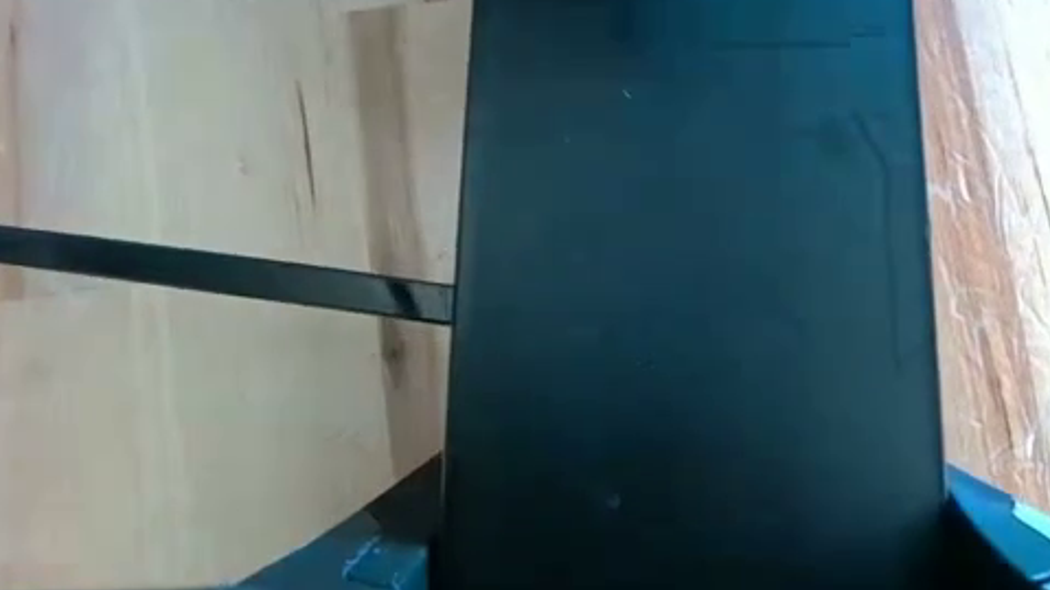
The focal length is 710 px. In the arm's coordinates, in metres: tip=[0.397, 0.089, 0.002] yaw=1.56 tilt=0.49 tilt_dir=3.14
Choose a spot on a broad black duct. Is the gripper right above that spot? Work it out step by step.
Broad black duct: pixel (693, 305)
Going straight down, the gripper lands at: (669, 449)
Offset right in the image: about 0.000 m
Offset up in the image: about 0.016 m
Image right, in the arm's axes = (cos(yaw), sin(yaw)) = (cos(1.56), sin(1.56)) = (0.011, 1.000)
Image up, in the arm's axes = (-sin(yaw), cos(yaw)) = (-1.000, 0.011)
Move = offset right * image right + offset up * image up = 0.000 * (0.011, 1.000) + 0.016 * (-1.000, 0.011) = (-0.016, 0.000) m
Target = tip + move = (0.397, 0.089) + (-0.016, 0.000) = (0.381, 0.089) m
Length of the move = sqrt((-0.016)^2 + 0.000^2) = 0.016 m
Lined up (within 0.02 m)? 0.016 < 0.02, so yes
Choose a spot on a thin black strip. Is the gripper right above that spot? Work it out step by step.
Thin black strip: pixel (169, 268)
Going straight down, the gripper lands at: (669, 449)
Offset right in the image: about -0.088 m
Offset up in the image: about 0.032 m
Image right, in the arm's axes = (cos(yaw), sin(yaw)) = (cos(1.56), sin(1.56)) = (0.011, 1.000)
Image up, in the arm's axes = (-sin(yaw), cos(yaw)) = (-1.000, 0.011)
Move = offset right * image right + offset up * image up = -0.088 * (0.011, 1.000) + 0.032 * (-1.000, 0.011) = (-0.033, -0.088) m
Target = tip + move = (0.397, 0.089) + (-0.033, -0.088) = (0.364, 0.001) m
Length of the move = sqrt((-0.033)^2 + (-0.088)^2) = 0.094 m
Lined up (within 0.02 m)? 0.094 >= 0.02, so no
